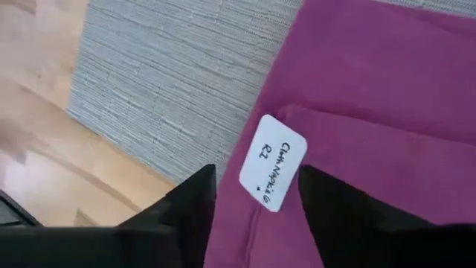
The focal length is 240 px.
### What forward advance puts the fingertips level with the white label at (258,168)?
42 millimeters

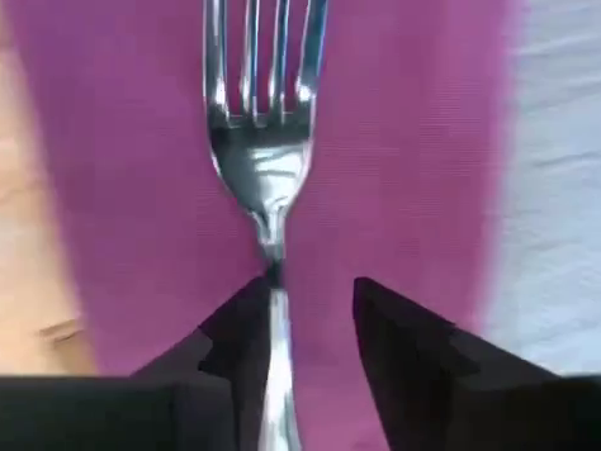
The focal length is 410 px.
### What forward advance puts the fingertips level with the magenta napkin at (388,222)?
32 millimeters

